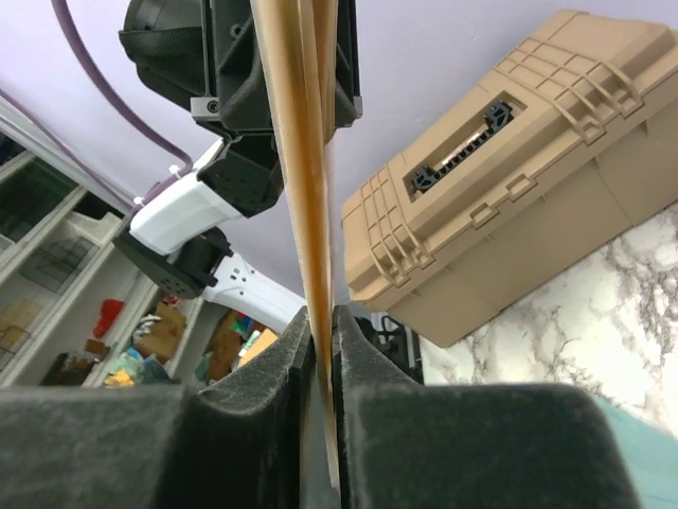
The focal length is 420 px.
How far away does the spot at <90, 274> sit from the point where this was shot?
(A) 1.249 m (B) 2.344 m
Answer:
B
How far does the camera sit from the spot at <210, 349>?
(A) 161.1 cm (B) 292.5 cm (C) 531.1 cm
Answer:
B
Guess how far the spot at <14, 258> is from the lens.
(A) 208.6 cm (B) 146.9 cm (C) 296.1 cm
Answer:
A
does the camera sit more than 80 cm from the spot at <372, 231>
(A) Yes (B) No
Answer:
B
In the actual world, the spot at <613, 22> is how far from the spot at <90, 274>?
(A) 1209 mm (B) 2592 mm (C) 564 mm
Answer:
B
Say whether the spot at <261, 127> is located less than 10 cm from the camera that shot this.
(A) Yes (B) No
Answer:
B
